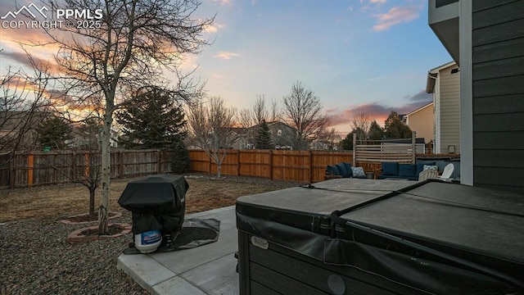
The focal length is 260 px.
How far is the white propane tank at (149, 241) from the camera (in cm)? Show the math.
Edges: (134, 240), (162, 240)
Actual size ~ 33.2 cm
Apparent size = 162 - 134 = 28 px
Depth = focal length * actual size / apparent size = 260 * 33.2 / 28 = 308.3 cm
